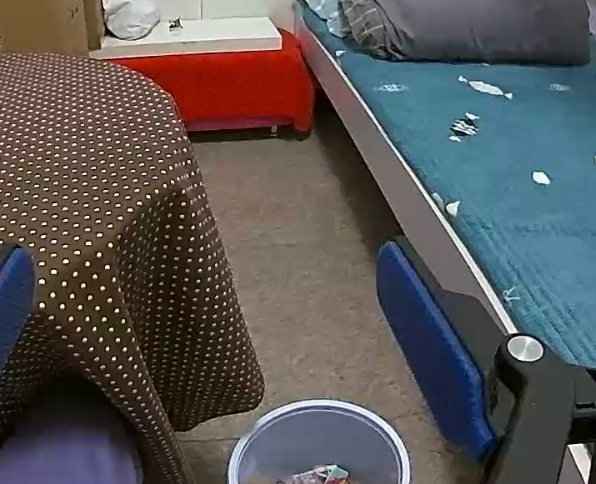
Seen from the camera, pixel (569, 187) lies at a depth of 93.0 centimeters.
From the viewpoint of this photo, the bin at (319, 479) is 81.8 centimeters away.
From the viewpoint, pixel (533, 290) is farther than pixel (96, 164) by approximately 28.0 centimeters.
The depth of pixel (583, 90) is 133.8 centimeters.
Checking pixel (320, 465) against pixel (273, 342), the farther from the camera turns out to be pixel (273, 342).
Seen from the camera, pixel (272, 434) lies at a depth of 75.3 centimeters.
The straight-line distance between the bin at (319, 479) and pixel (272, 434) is 15.2 centimeters.
